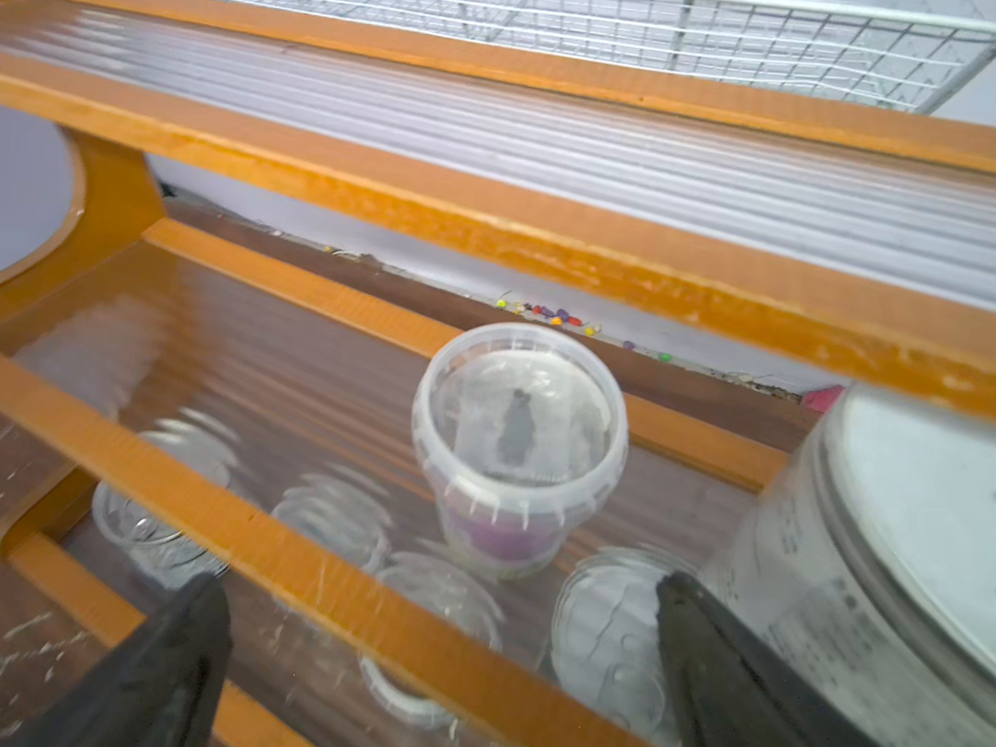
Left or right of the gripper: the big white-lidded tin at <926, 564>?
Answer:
Right, I think.
